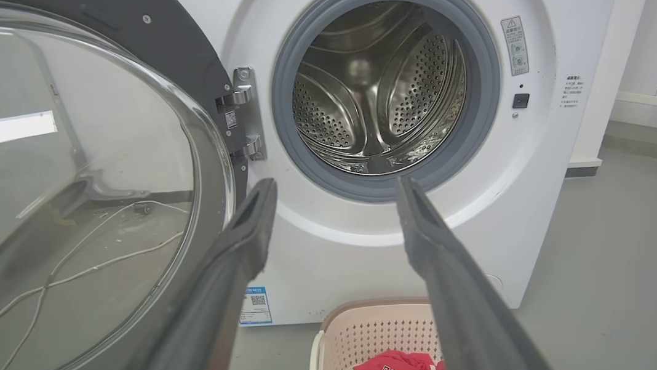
Prompt: Depth to the washing machine near (344, 250), please.
A: 11.2 inches
B: 22.0 inches
C: 84.5 inches
D: 43.1 inches
Response: B

Prompt: How far off is point (484, 160) from whoever took this picture?
A: 144.3 inches
B: 73.9 inches
C: 37.8 inches
D: 19.4 inches
Response: D

Prompt: how far is the washing machine near (344, 250) from point (269, 154) in real life
A: 8.6 inches
B: 1.7 inches
C: 5.1 inches
D: 3.0 inches
Response: A

Prompt: Range to point (362, 319)?
A: 22.1 inches
B: 10.7 inches
Response: A

Prompt: Report the depth value at point (374, 197).
A: 34.9 inches
B: 20.8 inches
Response: B

Prompt: distance point (643, 254) and point (617, 135)
A: 35.1 inches
B: 241.7 inches
C: 66.7 inches
D: 127.0 inches
Response: A

